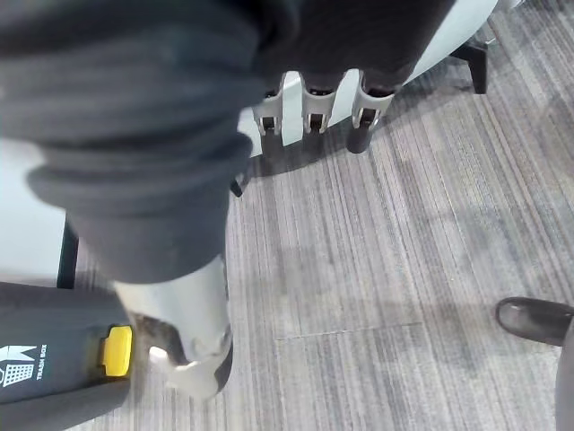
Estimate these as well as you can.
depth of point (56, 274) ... 88.7 centimetres.
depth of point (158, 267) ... 7.3 centimetres.
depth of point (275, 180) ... 78.6 centimetres.
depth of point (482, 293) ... 51.8 centimetres.
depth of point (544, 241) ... 50.6 centimetres.
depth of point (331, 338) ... 58.6 centimetres.
